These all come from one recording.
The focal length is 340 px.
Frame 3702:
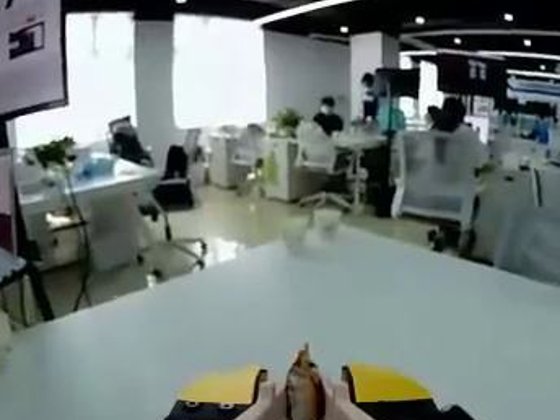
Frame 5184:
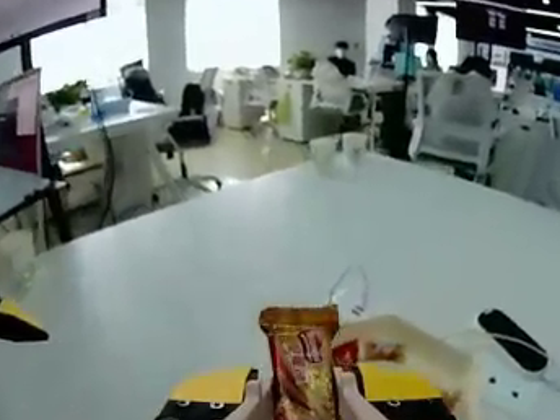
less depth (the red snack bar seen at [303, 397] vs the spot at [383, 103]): The red snack bar seen at [303, 397].
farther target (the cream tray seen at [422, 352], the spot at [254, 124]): The spot at [254, 124].
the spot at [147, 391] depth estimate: 32 centimeters.
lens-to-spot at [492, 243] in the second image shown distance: 55 centimeters.
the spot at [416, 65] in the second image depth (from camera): 338 centimeters.
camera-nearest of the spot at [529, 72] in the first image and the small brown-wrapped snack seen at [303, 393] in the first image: The small brown-wrapped snack seen at [303, 393] in the first image.
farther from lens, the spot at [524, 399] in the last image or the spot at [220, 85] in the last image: The spot at [220, 85] in the last image.
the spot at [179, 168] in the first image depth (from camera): 243 centimeters.
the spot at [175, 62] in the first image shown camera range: 464 centimeters.
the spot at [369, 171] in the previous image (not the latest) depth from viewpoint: 399 centimeters.
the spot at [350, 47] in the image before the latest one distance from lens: 615 centimeters.
